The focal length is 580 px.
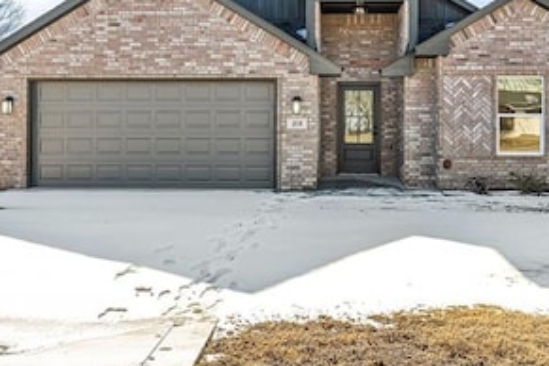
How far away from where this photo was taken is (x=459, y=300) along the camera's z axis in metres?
5.19

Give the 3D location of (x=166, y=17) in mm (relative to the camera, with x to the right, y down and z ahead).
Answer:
(-2298, -3588, 12352)

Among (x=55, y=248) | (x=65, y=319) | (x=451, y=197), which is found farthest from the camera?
(x=451, y=197)

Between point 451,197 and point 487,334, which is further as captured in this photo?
point 451,197

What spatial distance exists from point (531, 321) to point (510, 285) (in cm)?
104

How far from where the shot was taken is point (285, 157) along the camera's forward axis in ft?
40.9

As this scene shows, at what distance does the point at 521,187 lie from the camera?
1223cm

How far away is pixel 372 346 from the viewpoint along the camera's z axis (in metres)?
4.18

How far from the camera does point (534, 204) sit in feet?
34.6

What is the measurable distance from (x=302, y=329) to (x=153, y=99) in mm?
9122

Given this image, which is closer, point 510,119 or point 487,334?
point 487,334

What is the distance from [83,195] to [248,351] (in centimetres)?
871

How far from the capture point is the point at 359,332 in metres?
4.44

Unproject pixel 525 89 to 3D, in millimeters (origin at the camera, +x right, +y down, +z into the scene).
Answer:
(5472, -2051, 12208)

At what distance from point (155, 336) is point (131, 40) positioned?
30.5 feet

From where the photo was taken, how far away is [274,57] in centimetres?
1228

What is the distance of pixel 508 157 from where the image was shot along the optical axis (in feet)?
40.4

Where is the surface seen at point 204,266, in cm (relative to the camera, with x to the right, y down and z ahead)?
(-73, 86, 645)

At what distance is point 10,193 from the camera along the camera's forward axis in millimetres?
12352

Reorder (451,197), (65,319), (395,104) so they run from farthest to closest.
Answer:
(395,104) > (451,197) > (65,319)

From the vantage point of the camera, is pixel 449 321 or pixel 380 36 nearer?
pixel 449 321

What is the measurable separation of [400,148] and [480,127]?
2126mm

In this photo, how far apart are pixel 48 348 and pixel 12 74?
1003 cm
